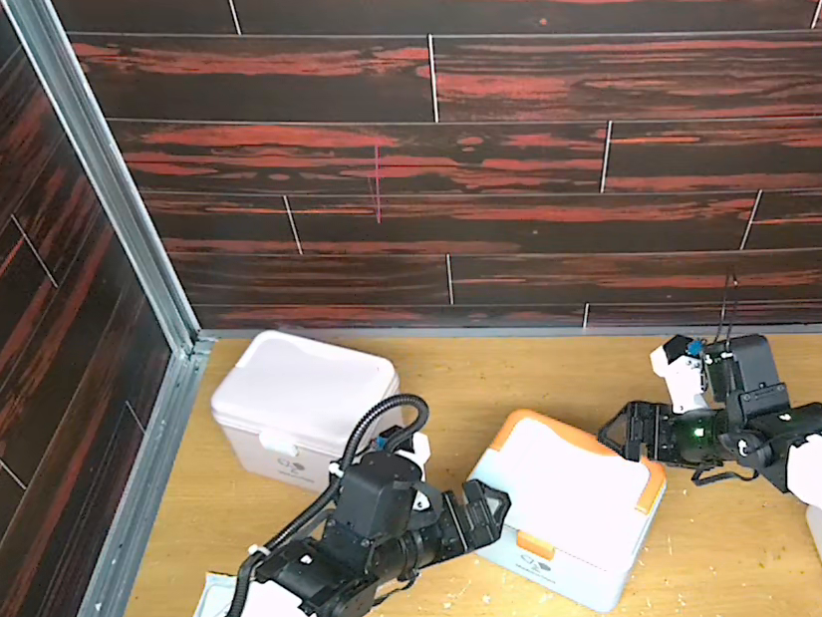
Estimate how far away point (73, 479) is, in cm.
95.5
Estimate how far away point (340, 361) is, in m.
0.985
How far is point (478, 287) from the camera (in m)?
1.179
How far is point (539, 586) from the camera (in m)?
0.921
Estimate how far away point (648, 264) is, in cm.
113.5
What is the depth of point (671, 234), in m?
1.090
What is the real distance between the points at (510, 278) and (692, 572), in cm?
52.3
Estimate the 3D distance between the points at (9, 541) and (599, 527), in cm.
67.4
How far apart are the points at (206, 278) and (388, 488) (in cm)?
73.1
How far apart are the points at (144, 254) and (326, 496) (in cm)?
67.1
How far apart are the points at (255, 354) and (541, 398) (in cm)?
43.0
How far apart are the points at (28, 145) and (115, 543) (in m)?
0.534
